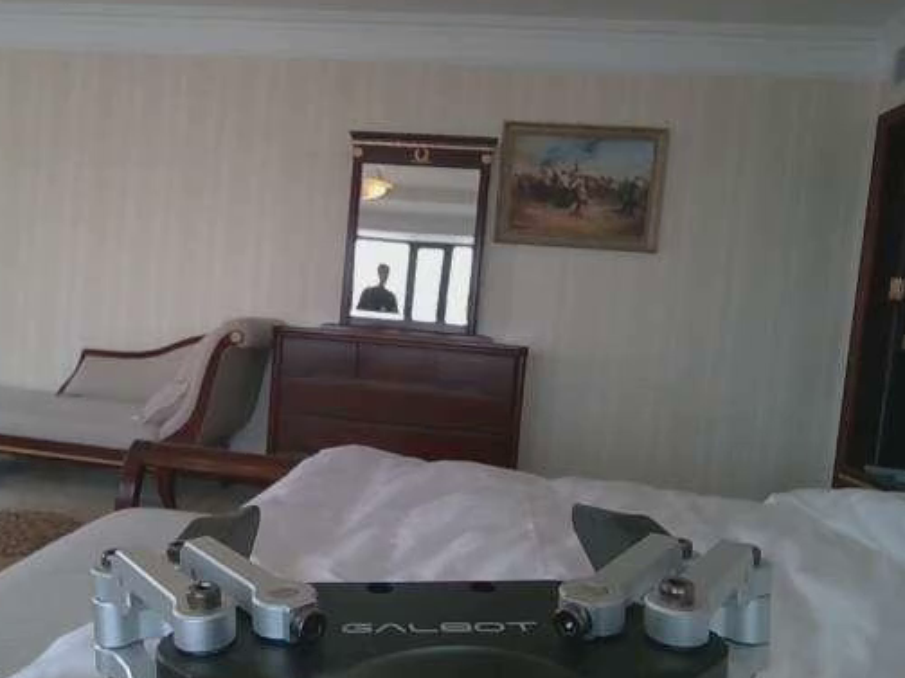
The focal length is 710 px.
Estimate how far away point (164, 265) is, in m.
3.771
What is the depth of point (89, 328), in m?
3.836
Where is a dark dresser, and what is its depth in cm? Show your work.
Position in the image: (418, 394)
Edges: (272, 387), (520, 402)
Span in pixels = √((520 - 272)² + (402 - 387)²) = 248 px
True span ≈ 111.5 cm
Distance = focal length × true span / span in pixels = 710 × 111.5 / 248 = 319.2 cm
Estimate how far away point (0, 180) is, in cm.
386.9
